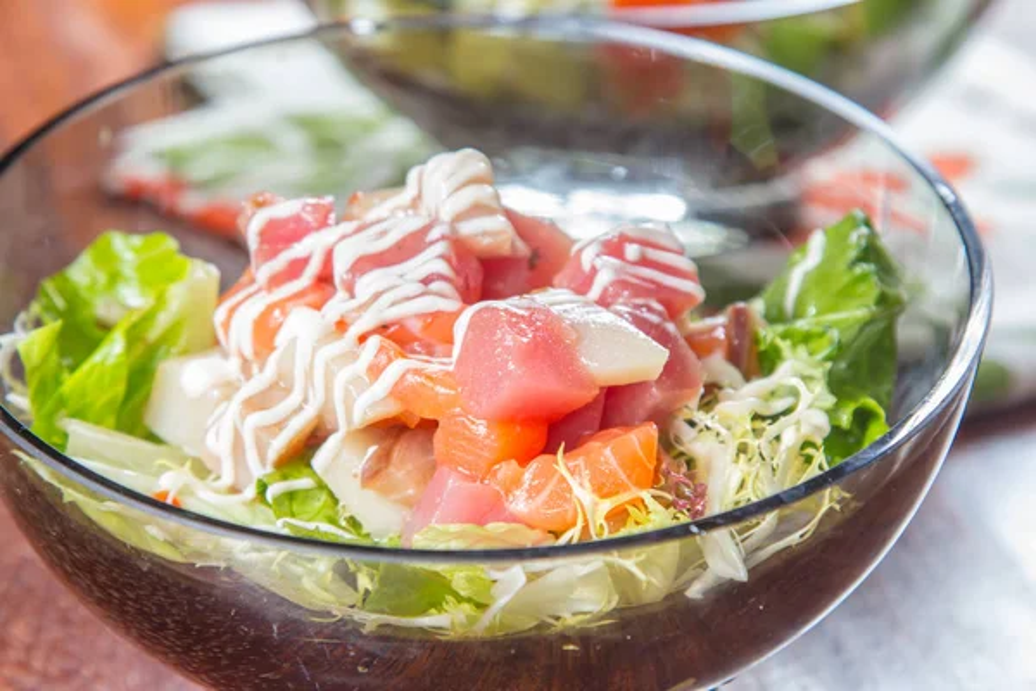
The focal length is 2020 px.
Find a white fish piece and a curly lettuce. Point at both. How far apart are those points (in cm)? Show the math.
White fish piece: pixel (606, 341), depth ≈ 39.2 cm
Curly lettuce: pixel (840, 325), depth ≈ 44.4 cm
Difference in the image plane ≈ 5.4 cm
Depth difference = 44.4 - 39.2 = 5.2 cm
Straight-line distance = √(difference in the image plane² + depth difference²) = √(5.4² + 5.2²) = 7.5 cm
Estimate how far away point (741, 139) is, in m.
0.554
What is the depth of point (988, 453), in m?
0.529
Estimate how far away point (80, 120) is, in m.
0.484
